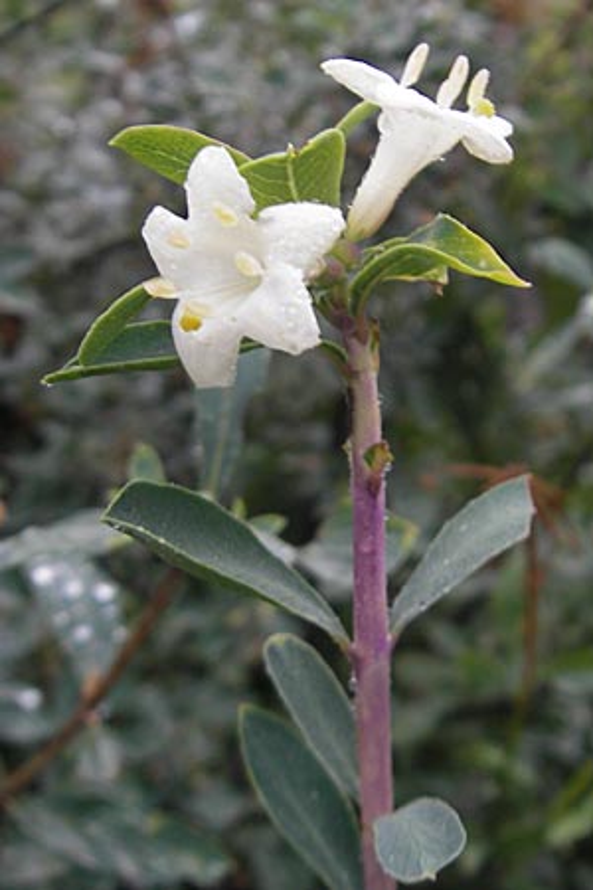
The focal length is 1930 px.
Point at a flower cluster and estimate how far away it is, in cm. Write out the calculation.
Pixel: (293, 238)
Endpoints: (174, 321), (487, 72)
Apparent span = sqrt((487 - 174)**2 + (321 - 72)**2) = 400 px
Actual span ~ 4.1 cm
Distance from the camera = focal length * actual span / apparent span = 1930 * 4.1 / 400 = 19.8 cm
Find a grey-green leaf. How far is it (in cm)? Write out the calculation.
Pixel: (214, 548)
Endpoints: (119, 493), (346, 637)
Apparent span = sqrt((346 - 119)**2 + (637 - 493)**2) = 269 px
Actual span ~ 2.9 cm
Distance from the camera = focal length * actual span / apparent span = 1930 * 2.9 / 269 = 20.8 cm
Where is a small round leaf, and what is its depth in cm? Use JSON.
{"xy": [420, 839], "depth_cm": 20.2}
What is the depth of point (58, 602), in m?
0.310
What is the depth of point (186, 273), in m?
0.201
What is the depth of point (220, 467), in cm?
27.2
